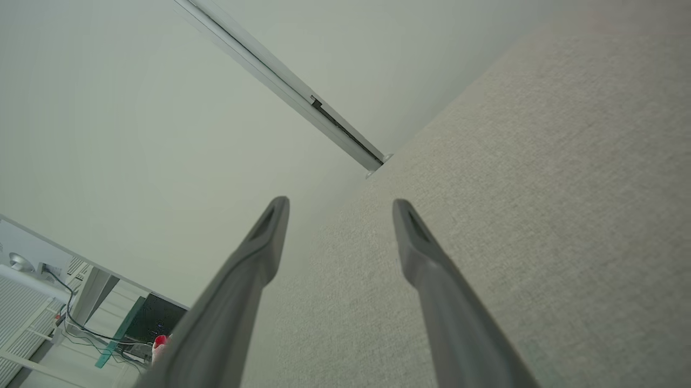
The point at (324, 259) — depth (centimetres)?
37.7 cm

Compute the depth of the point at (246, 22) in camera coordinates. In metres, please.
0.577 m

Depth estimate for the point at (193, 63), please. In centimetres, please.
61.6 cm

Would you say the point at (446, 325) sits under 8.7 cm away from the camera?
yes

